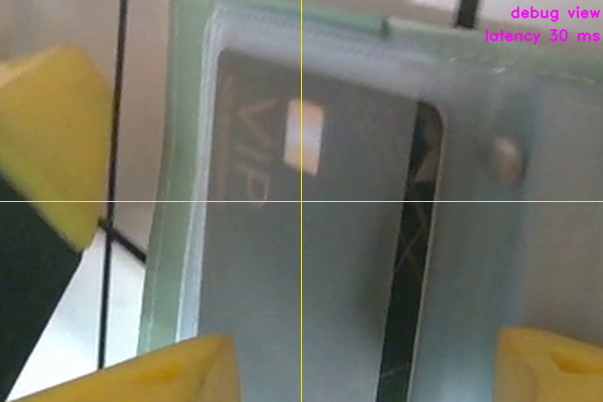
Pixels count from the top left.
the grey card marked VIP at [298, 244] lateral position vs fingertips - left 0.4 inches
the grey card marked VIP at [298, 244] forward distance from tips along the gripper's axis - 1.4 inches
